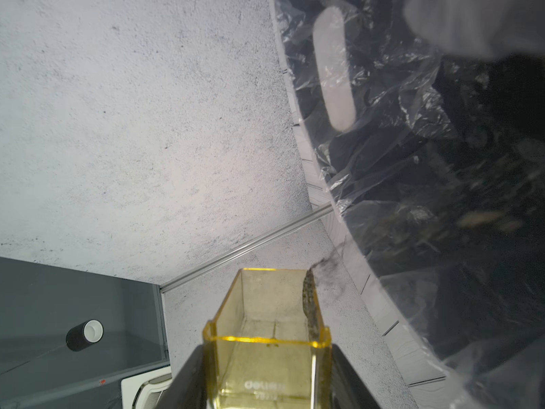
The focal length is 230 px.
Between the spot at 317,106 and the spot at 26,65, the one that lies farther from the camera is the spot at 26,65.
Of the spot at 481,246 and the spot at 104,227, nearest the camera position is the spot at 481,246.
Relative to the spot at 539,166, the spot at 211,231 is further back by 54.3 cm.
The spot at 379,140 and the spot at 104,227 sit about 58.2 cm from each other.
